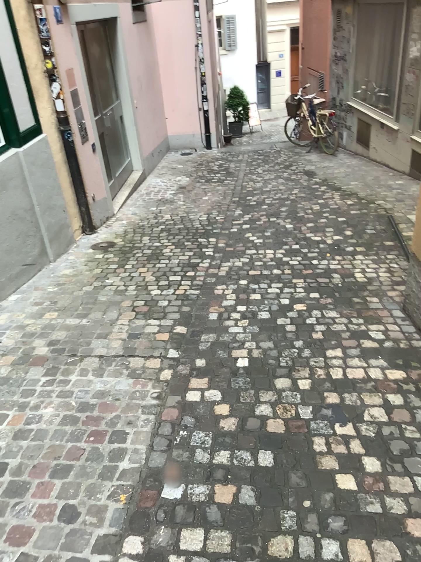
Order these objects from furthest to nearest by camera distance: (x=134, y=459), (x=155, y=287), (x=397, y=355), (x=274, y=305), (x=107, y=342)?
(x=155, y=287) → (x=274, y=305) → (x=107, y=342) → (x=397, y=355) → (x=134, y=459)

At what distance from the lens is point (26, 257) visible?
3959 millimetres

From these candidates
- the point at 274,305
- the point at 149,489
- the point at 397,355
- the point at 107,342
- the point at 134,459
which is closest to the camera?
the point at 149,489

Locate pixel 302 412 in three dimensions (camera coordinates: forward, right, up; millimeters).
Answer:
(2291, 455, -673)

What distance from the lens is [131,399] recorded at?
8.08ft

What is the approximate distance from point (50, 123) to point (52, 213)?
0.85 metres

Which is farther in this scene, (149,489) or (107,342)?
(107,342)

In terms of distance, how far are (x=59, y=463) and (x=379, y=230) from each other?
3832 mm

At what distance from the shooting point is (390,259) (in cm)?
405

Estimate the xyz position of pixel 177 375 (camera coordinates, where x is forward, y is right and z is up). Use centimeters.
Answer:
(265, -18, -57)

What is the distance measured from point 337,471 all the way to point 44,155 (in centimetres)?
363

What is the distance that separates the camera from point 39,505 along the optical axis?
1871 millimetres

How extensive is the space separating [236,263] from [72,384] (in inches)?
77.1

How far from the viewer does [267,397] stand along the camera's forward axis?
2420 millimetres

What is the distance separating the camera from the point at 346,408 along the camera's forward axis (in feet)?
7.52

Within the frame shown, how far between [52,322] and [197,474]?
1716 mm

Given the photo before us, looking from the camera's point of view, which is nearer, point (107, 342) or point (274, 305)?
point (107, 342)

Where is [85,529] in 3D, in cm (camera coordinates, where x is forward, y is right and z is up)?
(177, -47, -96)

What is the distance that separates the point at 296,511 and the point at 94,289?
2453mm

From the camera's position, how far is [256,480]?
193 cm

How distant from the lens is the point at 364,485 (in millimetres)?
1877

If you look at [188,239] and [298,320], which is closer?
[298,320]

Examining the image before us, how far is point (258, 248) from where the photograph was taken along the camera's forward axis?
14.5ft
